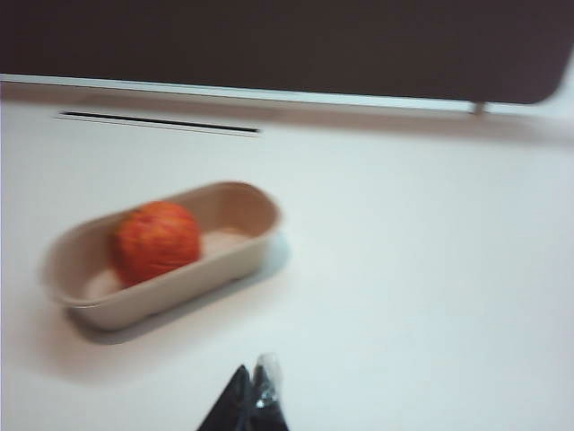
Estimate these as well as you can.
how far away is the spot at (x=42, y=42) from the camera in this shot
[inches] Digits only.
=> 31.5
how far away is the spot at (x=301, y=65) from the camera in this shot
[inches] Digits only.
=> 26.9
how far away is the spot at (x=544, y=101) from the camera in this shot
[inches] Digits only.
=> 24.3
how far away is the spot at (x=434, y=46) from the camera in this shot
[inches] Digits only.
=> 24.0
